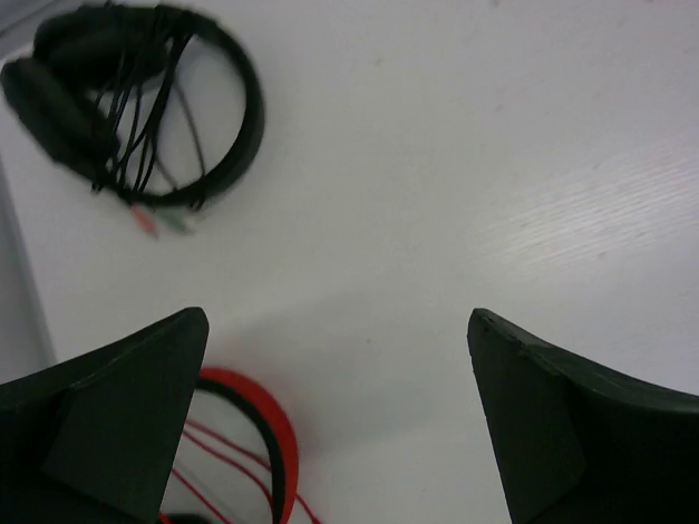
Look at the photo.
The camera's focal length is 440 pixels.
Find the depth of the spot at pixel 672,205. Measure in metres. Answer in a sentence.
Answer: From the lens, the spot at pixel 672,205 is about 0.298 metres away.
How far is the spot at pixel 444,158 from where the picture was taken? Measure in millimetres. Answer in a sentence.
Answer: From the lens, the spot at pixel 444,158 is about 333 millimetres away.
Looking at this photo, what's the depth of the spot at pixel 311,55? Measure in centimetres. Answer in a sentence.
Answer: The camera is separated from the spot at pixel 311,55 by 36.0 centimetres.
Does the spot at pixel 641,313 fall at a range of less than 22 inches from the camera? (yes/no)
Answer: Yes
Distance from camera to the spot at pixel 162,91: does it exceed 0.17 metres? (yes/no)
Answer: Yes
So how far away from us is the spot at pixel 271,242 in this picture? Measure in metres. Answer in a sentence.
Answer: The camera is separated from the spot at pixel 271,242 by 0.360 metres.
